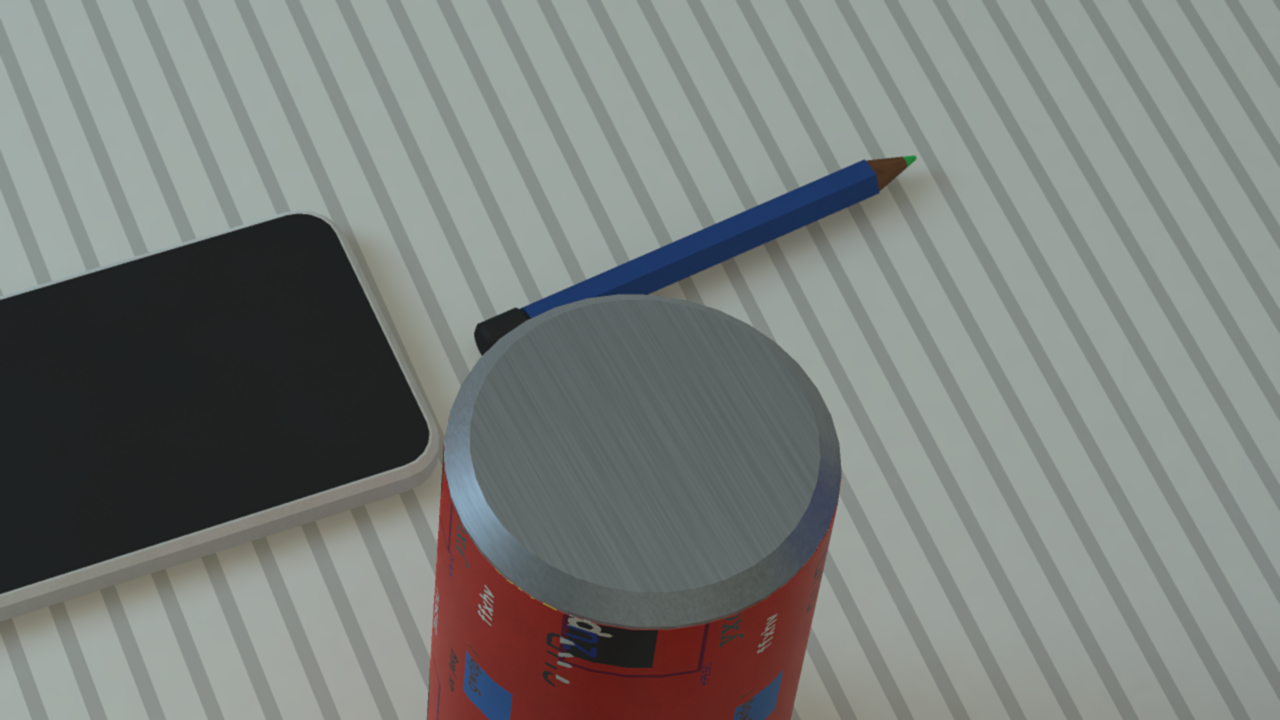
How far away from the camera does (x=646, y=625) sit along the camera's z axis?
0.613 metres

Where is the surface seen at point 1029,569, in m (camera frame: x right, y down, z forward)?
(0.078, 0.042, 0.765)

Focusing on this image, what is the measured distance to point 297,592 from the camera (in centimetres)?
74.9

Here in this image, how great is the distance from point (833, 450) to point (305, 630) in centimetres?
15.2

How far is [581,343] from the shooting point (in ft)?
2.096

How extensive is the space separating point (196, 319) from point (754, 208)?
0.392 feet

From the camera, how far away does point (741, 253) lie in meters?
0.799

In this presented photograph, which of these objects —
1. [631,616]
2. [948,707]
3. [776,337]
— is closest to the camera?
[631,616]

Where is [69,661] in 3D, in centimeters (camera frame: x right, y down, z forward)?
(-11.0, 5.8, 73.6)

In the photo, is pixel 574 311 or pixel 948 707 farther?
pixel 948 707

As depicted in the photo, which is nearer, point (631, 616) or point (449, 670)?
point (631, 616)

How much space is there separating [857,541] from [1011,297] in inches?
2.81

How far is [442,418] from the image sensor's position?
30.52 inches

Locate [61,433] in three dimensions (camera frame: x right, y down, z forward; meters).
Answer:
(-0.115, 0.015, 0.756)

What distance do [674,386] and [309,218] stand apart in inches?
6.93

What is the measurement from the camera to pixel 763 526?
62.1 centimetres

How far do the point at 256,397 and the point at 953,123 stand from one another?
0.556ft

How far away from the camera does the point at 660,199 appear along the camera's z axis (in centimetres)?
81.2

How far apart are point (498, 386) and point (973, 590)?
0.533 ft

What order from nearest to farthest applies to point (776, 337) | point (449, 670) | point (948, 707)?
point (449, 670) < point (948, 707) < point (776, 337)

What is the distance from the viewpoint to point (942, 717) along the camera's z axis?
744mm

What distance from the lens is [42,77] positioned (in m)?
0.818

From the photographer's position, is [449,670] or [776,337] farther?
[776,337]
